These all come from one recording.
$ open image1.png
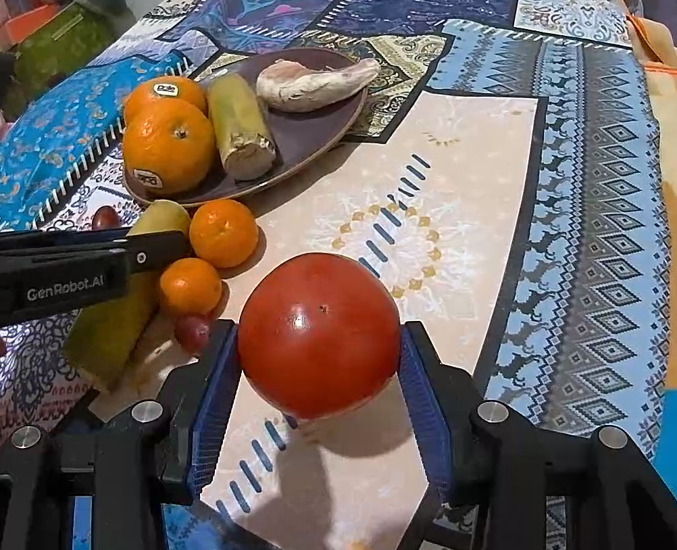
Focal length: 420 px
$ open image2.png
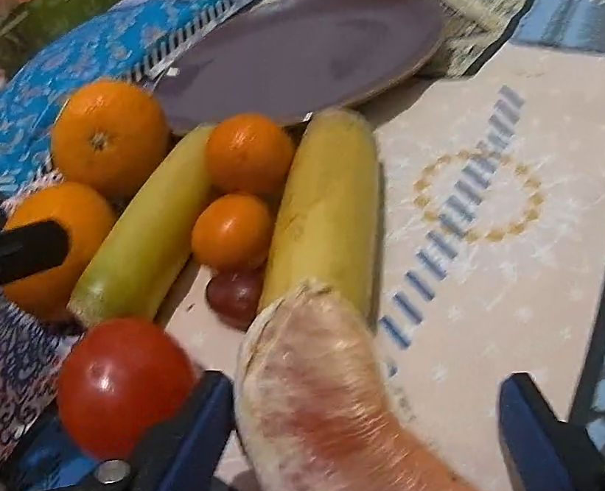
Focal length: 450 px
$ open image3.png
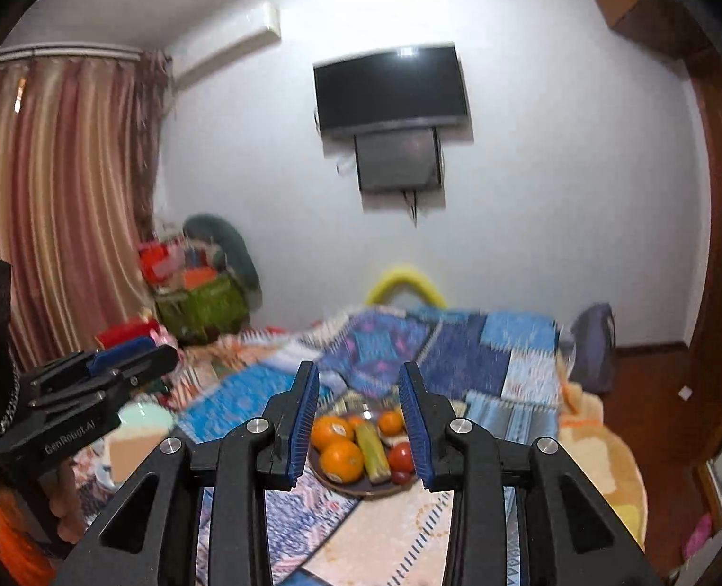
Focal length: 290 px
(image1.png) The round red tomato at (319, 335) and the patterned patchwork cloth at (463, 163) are 6.6 inches apart.
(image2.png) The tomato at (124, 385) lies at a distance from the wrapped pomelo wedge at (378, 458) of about 2.9 inches.
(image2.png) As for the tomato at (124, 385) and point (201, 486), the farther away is the tomato at (124, 385).
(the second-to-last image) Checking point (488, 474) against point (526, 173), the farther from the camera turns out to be point (526, 173).
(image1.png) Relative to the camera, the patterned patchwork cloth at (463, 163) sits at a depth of 9.1 inches.
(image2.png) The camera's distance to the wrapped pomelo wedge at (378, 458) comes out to 3.6 inches.
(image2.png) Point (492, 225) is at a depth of 6.5 inches.
